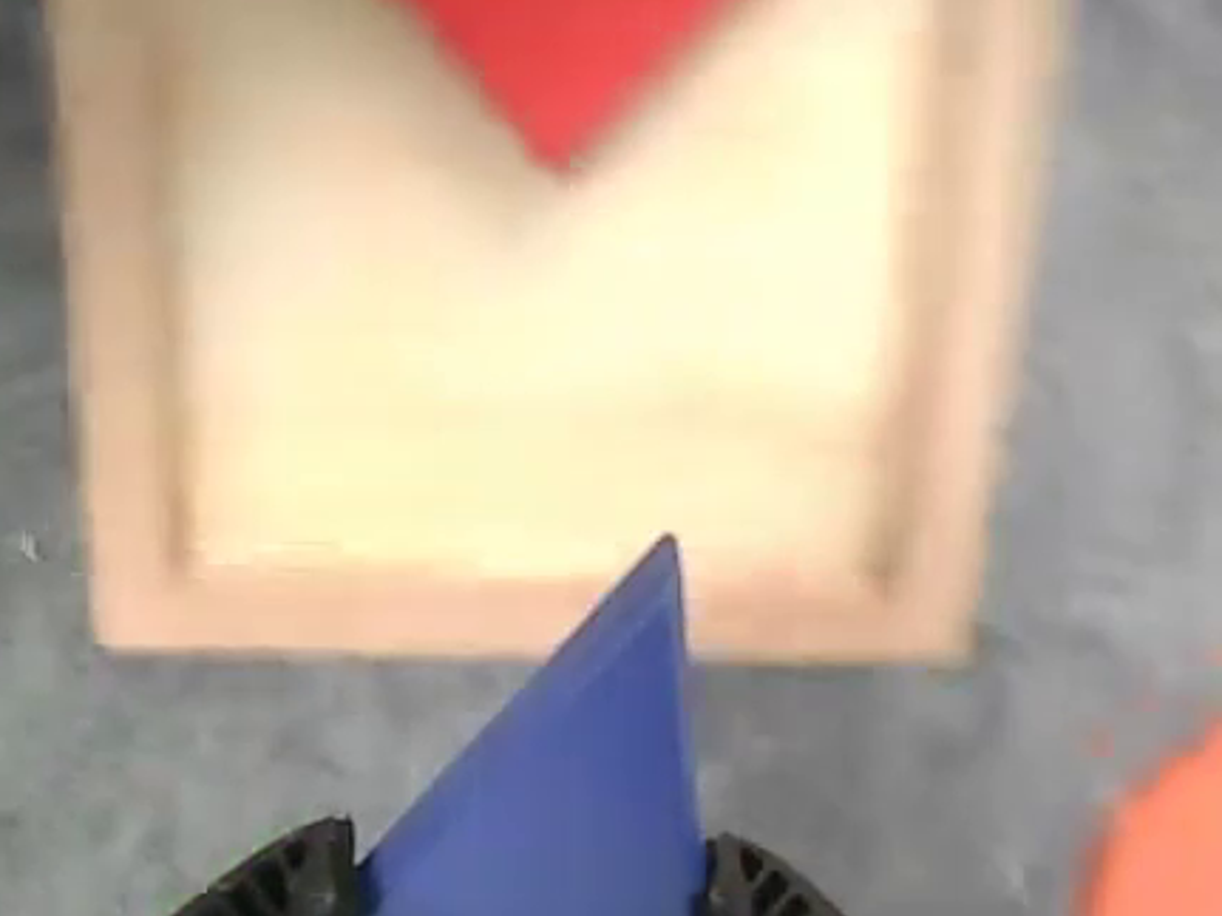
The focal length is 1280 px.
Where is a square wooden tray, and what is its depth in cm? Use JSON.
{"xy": [406, 381], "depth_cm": 17.0}
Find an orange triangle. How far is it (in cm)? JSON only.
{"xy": [1183, 852], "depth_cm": 21.9}
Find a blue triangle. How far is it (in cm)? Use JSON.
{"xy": [534, 886], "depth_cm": 12.2}
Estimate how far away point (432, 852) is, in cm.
12.0
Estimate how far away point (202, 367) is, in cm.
16.2
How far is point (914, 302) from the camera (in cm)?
18.2
